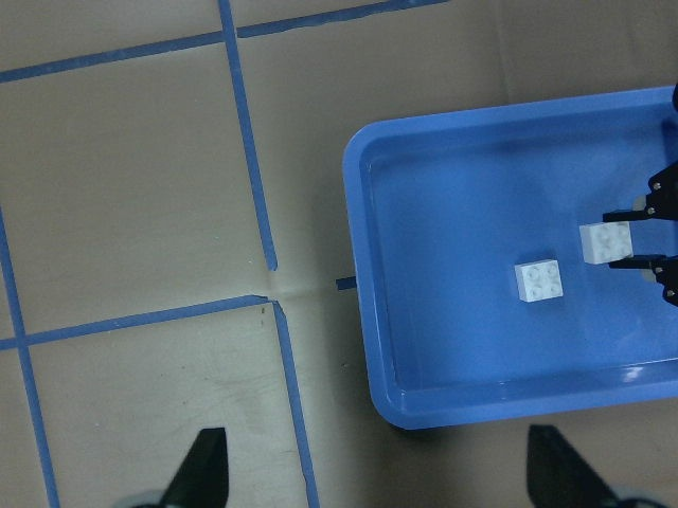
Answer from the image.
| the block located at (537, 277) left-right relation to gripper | Right. |
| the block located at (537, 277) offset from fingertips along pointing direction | 27 centimetres. |
